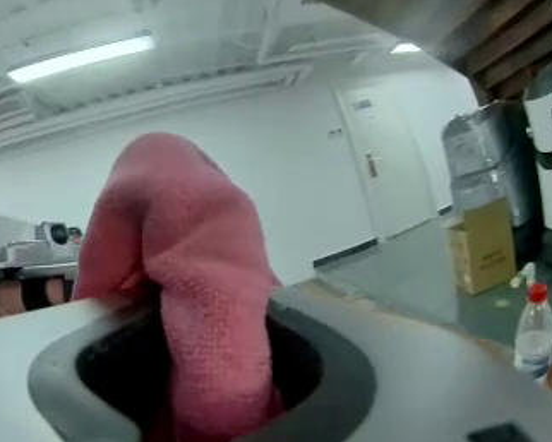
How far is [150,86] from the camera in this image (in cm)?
251.3

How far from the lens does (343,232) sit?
10.849 ft

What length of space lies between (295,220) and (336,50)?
78.74 inches

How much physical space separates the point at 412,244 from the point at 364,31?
2.435 metres

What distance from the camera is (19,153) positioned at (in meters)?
2.118

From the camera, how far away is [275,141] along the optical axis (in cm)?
302.2

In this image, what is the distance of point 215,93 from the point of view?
2670 mm

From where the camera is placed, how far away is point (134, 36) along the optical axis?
4.387 ft

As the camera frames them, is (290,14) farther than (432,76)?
No

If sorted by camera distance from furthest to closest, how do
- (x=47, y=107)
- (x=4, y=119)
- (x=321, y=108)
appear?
(x=321, y=108), (x=47, y=107), (x=4, y=119)

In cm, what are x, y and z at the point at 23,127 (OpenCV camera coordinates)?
(-279.6, -92.0, 187.6)

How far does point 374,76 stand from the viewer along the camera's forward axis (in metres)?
3.372

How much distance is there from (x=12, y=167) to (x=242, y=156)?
116.10 inches

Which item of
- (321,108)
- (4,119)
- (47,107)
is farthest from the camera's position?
(321,108)

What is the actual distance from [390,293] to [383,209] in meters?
1.519

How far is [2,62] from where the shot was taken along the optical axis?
1130 millimetres

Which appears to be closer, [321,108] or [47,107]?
[47,107]

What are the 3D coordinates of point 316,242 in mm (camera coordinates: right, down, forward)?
(476, 256, 3216)

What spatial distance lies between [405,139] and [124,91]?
3755 millimetres

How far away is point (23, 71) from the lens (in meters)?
1.090

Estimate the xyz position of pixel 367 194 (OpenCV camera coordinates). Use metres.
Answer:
(1.159, -0.303, 3.347)

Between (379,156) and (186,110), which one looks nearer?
(186,110)

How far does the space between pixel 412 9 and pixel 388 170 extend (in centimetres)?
200.4
